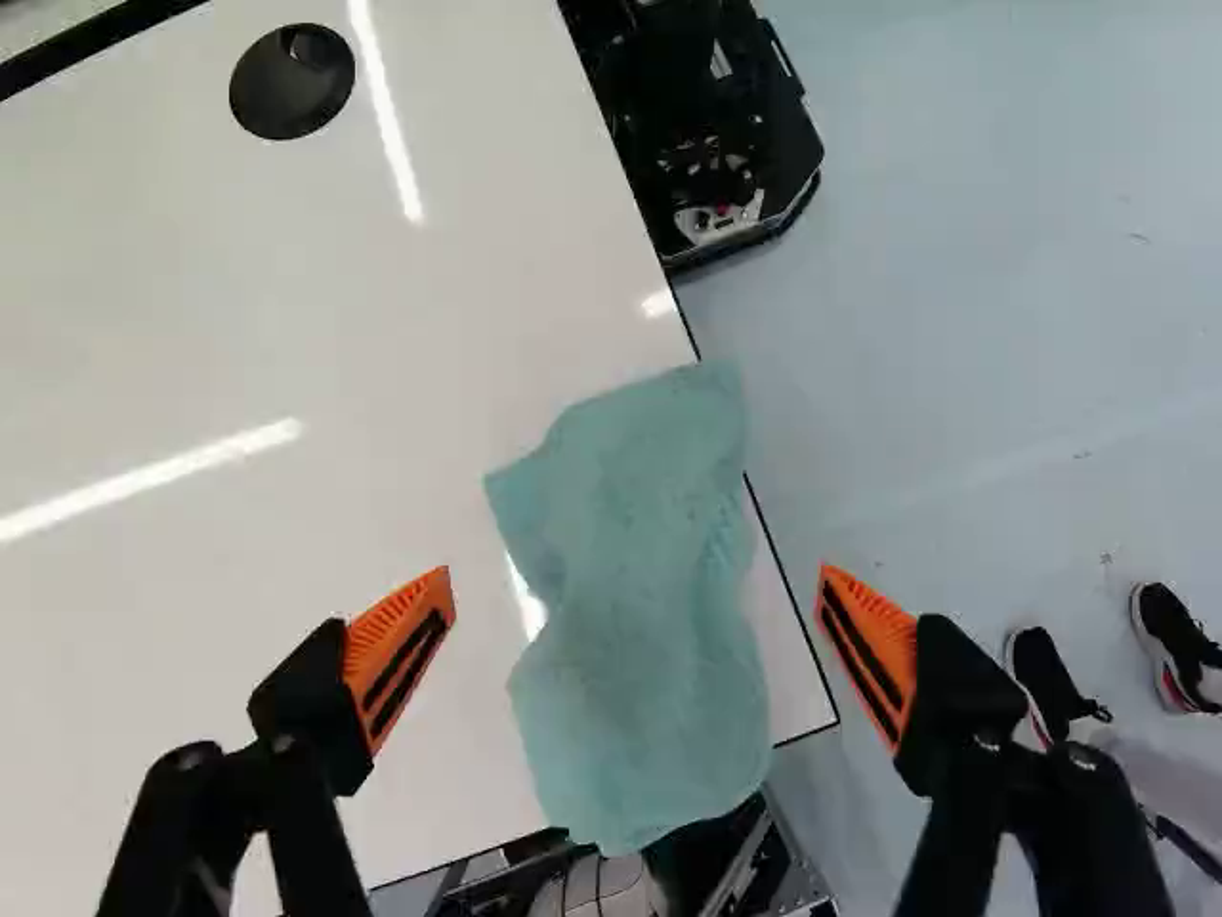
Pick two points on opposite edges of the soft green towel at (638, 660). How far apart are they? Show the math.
Physical size ≈ 22.7 cm
Edge pixels: (608, 394), (659, 836)
Size in pixels = √((659 - 608)² + (836 - 394)²) = 445 px
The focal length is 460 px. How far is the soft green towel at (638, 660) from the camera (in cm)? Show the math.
Distance = focal length × physical size / size in pixels = 460 × 22.7 / 445 = 23.5 cm
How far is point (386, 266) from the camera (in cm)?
28.5
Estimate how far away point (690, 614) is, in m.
0.21
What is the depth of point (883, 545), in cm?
102.6
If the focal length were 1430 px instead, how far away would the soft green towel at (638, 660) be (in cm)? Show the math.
Distance = focal length × physical size / size in pixels = 1430 × 22.7 / 445 = 72.9 cm
